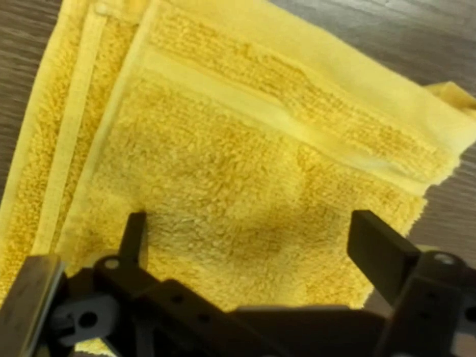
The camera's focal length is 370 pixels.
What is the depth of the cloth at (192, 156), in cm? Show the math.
True span ≈ 19.1 cm
Opposite edges: (13, 156), (460, 156)
Span in pixels = 460 - 13 = 447 px
Depth = focal length · true span / span in pixels = 370 · 19.1 / 447 = 15.8 cm
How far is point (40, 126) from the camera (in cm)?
15.1
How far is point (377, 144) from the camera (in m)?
0.158
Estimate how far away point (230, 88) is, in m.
0.150
